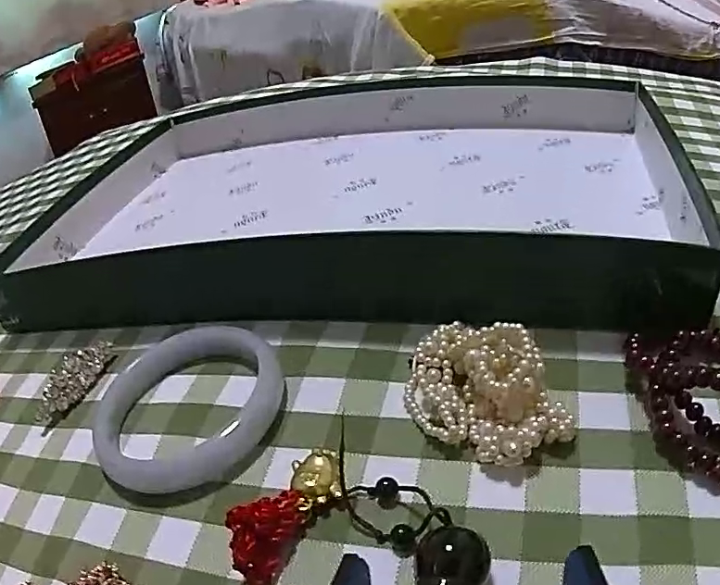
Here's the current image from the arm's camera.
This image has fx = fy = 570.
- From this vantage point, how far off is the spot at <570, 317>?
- ~176 mm
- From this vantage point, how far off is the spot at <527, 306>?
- ~179 mm
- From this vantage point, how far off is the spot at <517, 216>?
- ~245 mm
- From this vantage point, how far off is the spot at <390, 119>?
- ~365 mm
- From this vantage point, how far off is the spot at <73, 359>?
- ~216 mm
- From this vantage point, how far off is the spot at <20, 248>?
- ~278 mm
